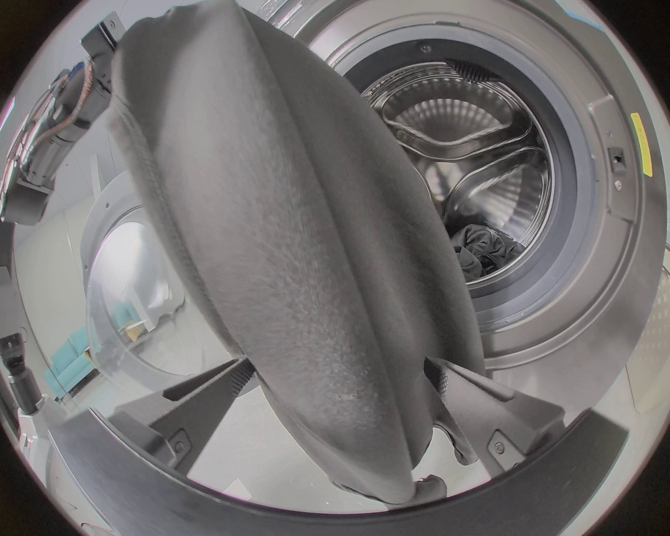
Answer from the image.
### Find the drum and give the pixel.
(481, 175)

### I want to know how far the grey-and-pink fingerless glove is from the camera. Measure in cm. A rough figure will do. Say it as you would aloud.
no grey-and-pink fingerless glove visible

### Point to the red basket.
no red basket in this image

